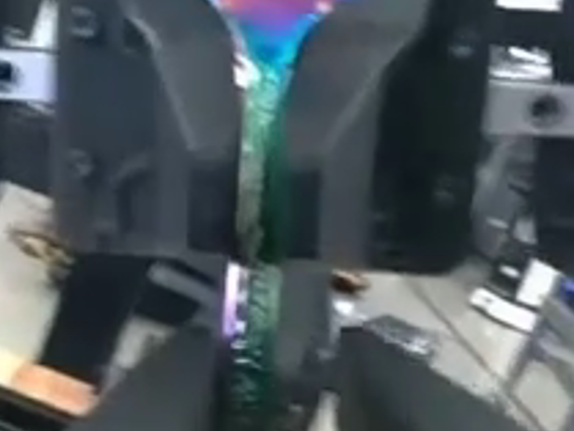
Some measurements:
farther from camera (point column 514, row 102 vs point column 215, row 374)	point column 514, row 102
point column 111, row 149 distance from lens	5.8 inches
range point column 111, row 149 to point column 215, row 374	2.6 inches
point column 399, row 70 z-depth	6.1 inches
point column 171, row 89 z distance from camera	4.6 inches
